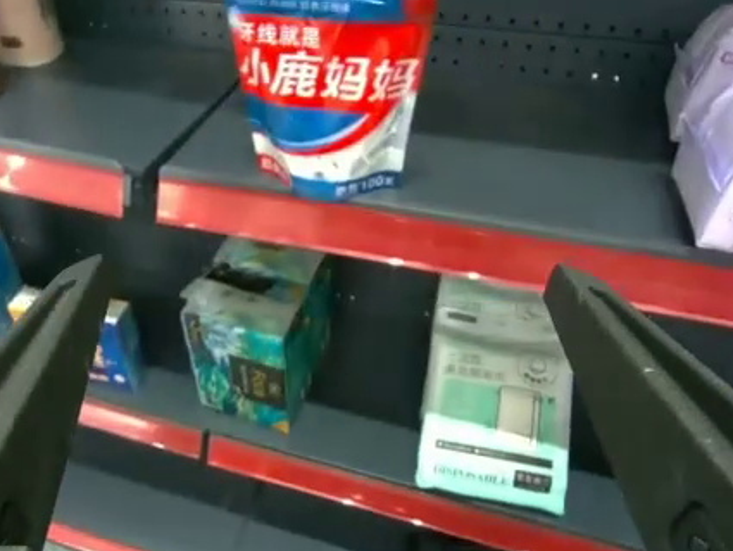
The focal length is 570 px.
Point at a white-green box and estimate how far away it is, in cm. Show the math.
Position in the image: (492, 410)
Endpoints: (424, 385), (571, 403)
Size in pixels = sqrt((571 - 424)^2 + (403 - 385)^2) = 148 px
Physical size ≈ 17.6 cm
Distance = focal length * physical size / size in pixels = 570 * 17.6 / 148 = 67.8 cm
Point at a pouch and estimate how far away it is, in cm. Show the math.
Position in the image: (333, 82)
Endpoints: (245, 93), (416, 93)
Size in pixels = 416 - 245 = 171 px
Physical size ≈ 12.8 cm
Distance = focal length * physical size / size in pixels = 570 * 12.8 / 171 = 42.7 cm
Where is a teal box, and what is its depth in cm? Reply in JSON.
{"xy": [256, 332], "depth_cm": 62.7}
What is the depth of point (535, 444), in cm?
67.0
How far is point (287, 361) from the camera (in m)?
0.649
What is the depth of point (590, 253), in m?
0.411
